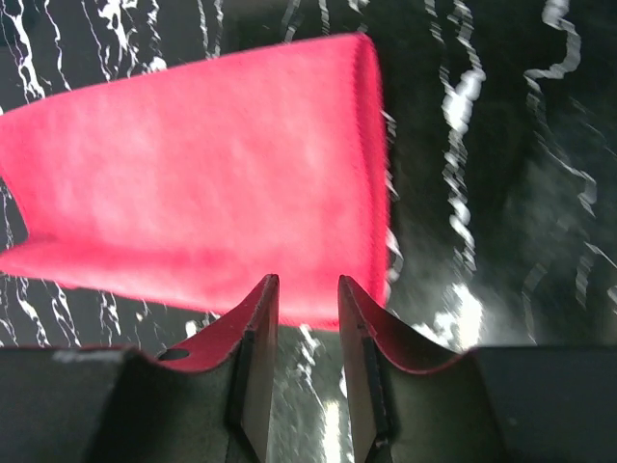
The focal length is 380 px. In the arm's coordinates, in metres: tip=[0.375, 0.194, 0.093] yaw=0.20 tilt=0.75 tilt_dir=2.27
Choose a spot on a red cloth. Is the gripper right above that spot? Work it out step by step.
Red cloth: pixel (180, 183)
Going straight down, the gripper lands at: (352, 250)
Error right in the picture: about -0.116 m
Error up in the picture: about 0.032 m
Picture right, in the arm's axes = (cos(yaw), sin(yaw)) = (cos(0.20), sin(0.20)) = (0.980, 0.199)
Picture up, in the arm's axes = (-sin(yaw), cos(yaw)) = (-0.199, 0.980)
Move = error right * picture right + error up * picture up = -0.116 * (0.980, 0.199) + 0.032 * (-0.199, 0.980) = (-0.120, 0.008) m
Target = tip + move = (0.375, 0.194) + (-0.120, 0.008) = (0.255, 0.202) m
Length of the move = sqrt((-0.120)^2 + 0.008^2) = 0.120 m
Lined up (within 0.02 m)? 0.120 >= 0.02, so no
